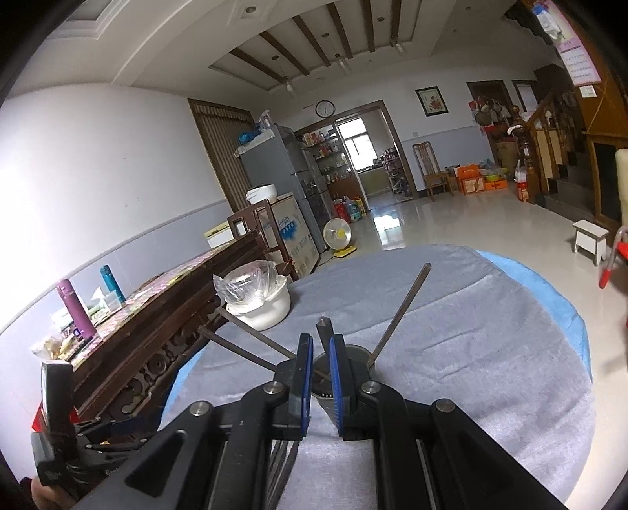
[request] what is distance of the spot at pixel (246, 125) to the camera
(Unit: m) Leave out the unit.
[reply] 3.228
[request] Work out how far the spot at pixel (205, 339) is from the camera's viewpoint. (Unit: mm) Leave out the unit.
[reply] 683
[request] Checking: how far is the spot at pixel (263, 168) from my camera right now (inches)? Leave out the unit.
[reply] 111.4
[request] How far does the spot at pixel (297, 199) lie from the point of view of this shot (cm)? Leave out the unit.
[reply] 292.4
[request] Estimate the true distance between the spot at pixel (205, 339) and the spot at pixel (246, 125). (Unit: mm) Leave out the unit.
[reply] 3751
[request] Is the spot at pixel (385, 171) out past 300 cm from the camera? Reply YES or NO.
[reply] YES
